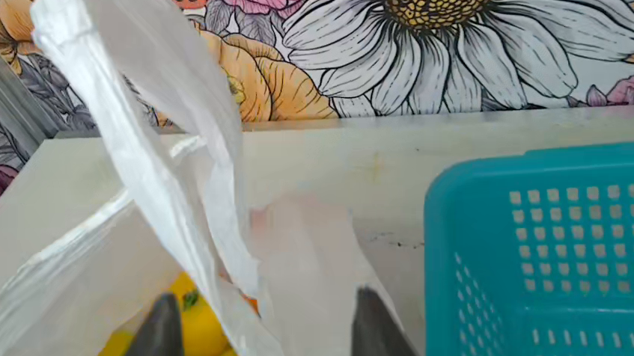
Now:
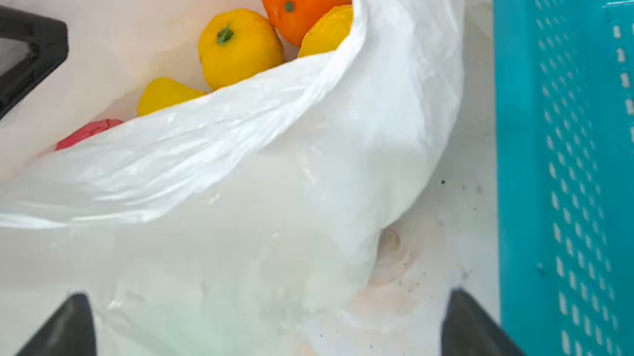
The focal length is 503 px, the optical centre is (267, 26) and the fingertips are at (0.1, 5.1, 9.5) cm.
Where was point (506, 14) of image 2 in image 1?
[435, 322]
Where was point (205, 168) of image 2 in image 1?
out of view
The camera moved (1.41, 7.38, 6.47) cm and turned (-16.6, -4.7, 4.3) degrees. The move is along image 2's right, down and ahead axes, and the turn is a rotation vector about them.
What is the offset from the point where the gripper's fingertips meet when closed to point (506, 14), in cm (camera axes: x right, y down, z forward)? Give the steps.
Same point in image 1: (435, 322)
Lens distortion: small, but non-square pixels can throw off triangulation
Estimated depth: about 21.5 cm
Right of the camera = (x - centre x) * depth / focal length = (506 - 267) * 21.5 / 503 = 10.2 cm
Down from the camera = (y - centre y) * depth / focal length = (14 - 26) * 21.5 / 503 = -0.5 cm
From the fingertips = (right, down, depth) - fingertips = (10.2, -0.5, 21.5) - (0.1, 5.1, 9.5) = (10.1, -5.6, 12.0) cm
Between the fingers? no
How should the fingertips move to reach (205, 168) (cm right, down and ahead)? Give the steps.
Same point in image 1: out of view, so can't triangulate
Estimated depth: about 17.7 cm
Right of the camera: about -2.2 cm
Down from the camera: about 4.6 cm
From the fingertips = (right, down, depth) - fingertips = (-2.2, 4.6, 17.7) - (0.1, 5.1, 9.5) = (-2.3, -0.5, 8.2) cm
Between the fingers? no
